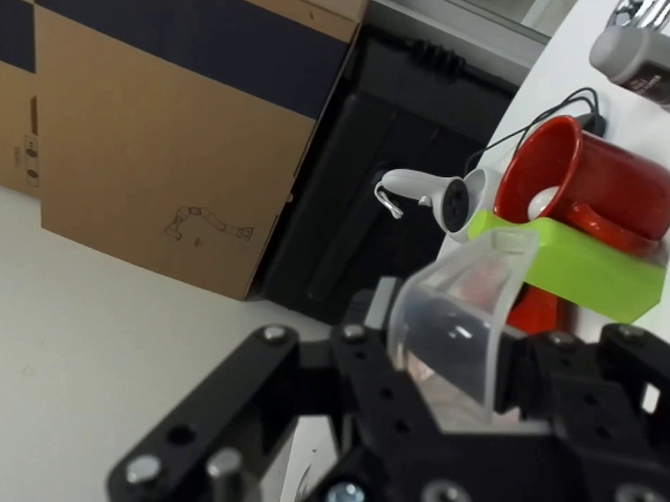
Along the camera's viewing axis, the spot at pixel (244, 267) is 124.8 cm out.
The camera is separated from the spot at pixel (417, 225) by 110.9 cm.
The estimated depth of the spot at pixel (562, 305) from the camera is 42.4 cm.
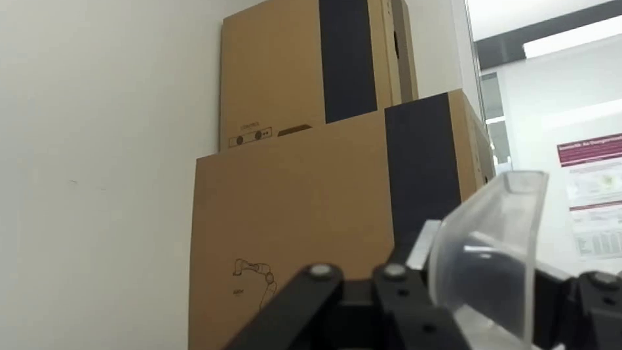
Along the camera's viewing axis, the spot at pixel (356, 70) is 134.2 cm out.
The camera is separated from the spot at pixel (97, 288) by 108.3 cm.
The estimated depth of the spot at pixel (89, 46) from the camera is 124.9 cm.
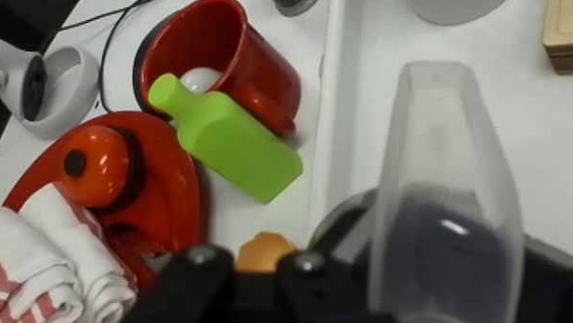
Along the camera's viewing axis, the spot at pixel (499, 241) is 14.3 cm out.
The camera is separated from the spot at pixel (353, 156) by 45.9 cm.
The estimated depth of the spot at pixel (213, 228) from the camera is 51.8 cm.
